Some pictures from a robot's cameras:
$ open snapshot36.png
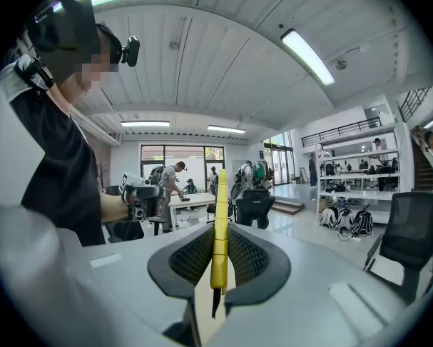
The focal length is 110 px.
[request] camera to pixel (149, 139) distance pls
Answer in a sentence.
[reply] The distance between the lens and pixel (149, 139) is 3.57 m.
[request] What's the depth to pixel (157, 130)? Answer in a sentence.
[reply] The camera sees pixel (157, 130) at a depth of 3.35 m.
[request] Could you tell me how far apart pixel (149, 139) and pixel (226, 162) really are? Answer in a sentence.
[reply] A straight line from pixel (149, 139) to pixel (226, 162) would be 3.24 m long.
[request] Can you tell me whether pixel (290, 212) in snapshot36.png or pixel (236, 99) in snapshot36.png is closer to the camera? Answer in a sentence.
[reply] Weighing pixel (290, 212) in snapshot36.png against pixel (236, 99) in snapshot36.png for camera distance, the nearer is pixel (236, 99) in snapshot36.png.
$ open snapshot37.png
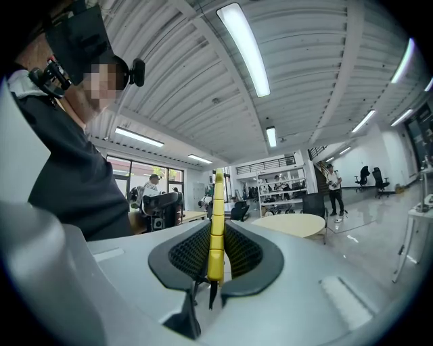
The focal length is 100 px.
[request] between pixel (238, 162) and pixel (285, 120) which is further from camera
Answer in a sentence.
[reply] Between pixel (285, 120) and pixel (238, 162), the one that lies farther from the camera is pixel (238, 162).
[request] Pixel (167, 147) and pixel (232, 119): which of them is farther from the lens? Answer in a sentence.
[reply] Between pixel (167, 147) and pixel (232, 119), the object deeper in the scene is pixel (167, 147).
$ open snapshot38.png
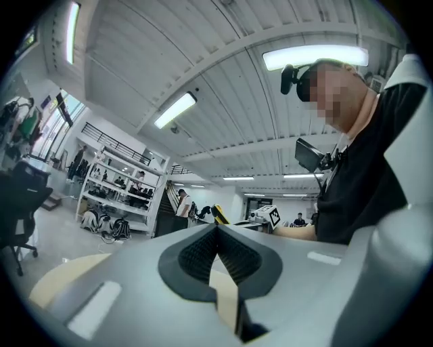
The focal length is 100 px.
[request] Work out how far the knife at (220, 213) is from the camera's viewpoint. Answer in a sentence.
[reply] The range from the camera to the knife at (220, 213) is 0.28 m.
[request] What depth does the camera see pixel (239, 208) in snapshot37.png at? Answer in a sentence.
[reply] Seen from the camera, pixel (239, 208) in snapshot37.png lies at a depth of 2.17 m.
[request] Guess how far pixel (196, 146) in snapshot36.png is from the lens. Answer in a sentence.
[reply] Judging by eye, pixel (196, 146) in snapshot36.png is 4.52 m from the camera.
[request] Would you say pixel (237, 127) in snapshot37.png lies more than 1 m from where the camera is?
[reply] Yes.
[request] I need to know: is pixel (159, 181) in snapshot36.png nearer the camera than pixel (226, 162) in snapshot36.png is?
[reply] Yes.
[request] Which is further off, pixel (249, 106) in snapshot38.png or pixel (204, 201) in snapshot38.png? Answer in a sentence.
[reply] Out of pixel (249, 106) in snapshot38.png and pixel (204, 201) in snapshot38.png, the one further from the camera is pixel (204, 201) in snapshot38.png.
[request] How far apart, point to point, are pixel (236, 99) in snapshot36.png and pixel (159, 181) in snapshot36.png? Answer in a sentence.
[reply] The real-world distance between pixel (236, 99) in snapshot36.png and pixel (159, 181) in snapshot36.png is approximately 2.39 m.
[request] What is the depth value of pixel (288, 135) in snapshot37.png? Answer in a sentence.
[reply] The range from the camera to pixel (288, 135) in snapshot37.png is 2.90 m.
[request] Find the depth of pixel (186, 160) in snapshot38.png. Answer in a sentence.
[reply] Pixel (186, 160) in snapshot38.png is at a depth of 3.78 m.
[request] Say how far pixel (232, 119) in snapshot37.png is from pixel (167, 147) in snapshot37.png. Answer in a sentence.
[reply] A string stretched from pixel (232, 119) in snapshot37.png to pixel (167, 147) in snapshot37.png would measure 2.41 m.
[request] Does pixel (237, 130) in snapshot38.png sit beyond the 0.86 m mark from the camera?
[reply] Yes.
